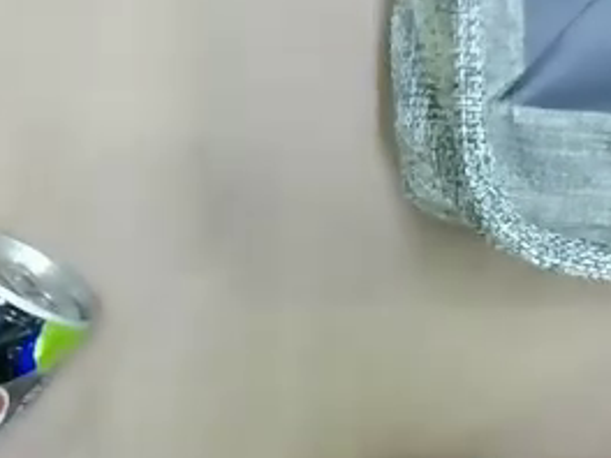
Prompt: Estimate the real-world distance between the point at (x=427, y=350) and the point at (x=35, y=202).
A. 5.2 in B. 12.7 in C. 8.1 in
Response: A. 5.2 in

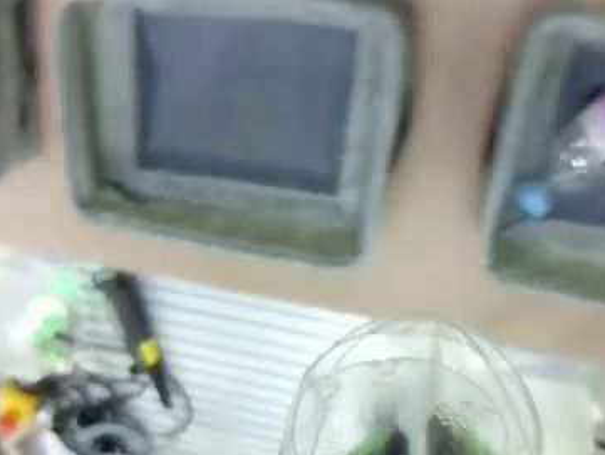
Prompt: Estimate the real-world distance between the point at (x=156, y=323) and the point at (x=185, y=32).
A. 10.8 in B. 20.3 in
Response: B. 20.3 in

